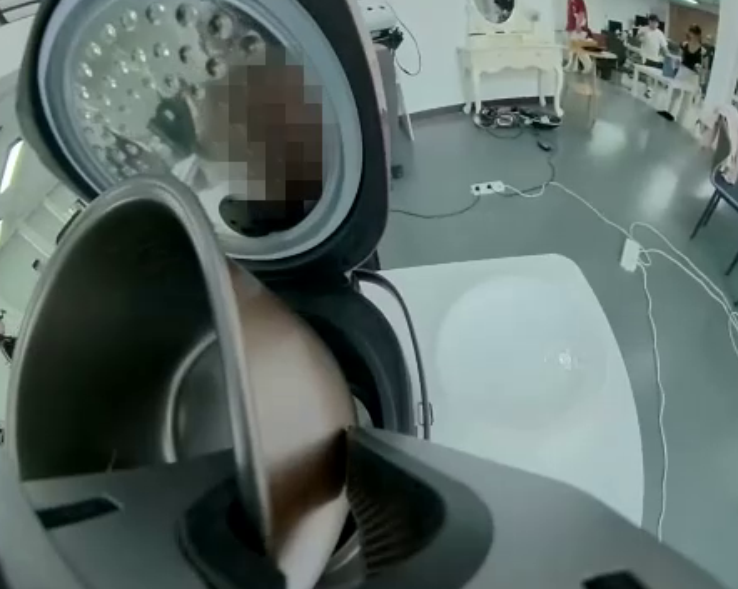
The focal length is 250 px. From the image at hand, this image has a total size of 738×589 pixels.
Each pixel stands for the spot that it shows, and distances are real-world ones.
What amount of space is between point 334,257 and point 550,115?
311.4 centimetres

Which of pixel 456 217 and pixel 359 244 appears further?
pixel 456 217

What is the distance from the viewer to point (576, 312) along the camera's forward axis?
0.327 metres

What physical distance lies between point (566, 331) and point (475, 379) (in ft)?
0.516

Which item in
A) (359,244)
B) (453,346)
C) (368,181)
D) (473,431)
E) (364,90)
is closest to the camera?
(364,90)

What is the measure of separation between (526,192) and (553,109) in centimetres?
170.3

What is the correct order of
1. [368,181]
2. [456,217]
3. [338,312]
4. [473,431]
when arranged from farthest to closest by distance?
1. [456,217]
2. [473,431]
3. [338,312]
4. [368,181]

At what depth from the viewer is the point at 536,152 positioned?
1.778 m

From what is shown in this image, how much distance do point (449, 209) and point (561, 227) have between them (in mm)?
707

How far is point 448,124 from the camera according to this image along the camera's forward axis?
242.2 centimetres

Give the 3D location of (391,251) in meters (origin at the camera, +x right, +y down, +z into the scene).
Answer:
(0.140, -0.269, 1.558)

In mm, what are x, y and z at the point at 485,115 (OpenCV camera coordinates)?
(1208, -1836, 2215)

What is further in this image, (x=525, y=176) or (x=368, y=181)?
(x=525, y=176)

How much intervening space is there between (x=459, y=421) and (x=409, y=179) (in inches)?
79.08

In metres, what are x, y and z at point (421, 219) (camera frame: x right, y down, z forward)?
(0.352, -0.501, 1.651)

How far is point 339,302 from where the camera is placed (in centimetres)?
22.2

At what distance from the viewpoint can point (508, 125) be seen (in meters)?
2.112

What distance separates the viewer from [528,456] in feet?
0.811

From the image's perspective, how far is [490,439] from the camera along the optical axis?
27.3cm

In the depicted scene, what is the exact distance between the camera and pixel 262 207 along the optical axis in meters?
0.189

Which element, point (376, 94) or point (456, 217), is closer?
point (376, 94)

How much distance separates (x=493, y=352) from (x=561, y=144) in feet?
8.309

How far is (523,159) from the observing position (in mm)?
1767
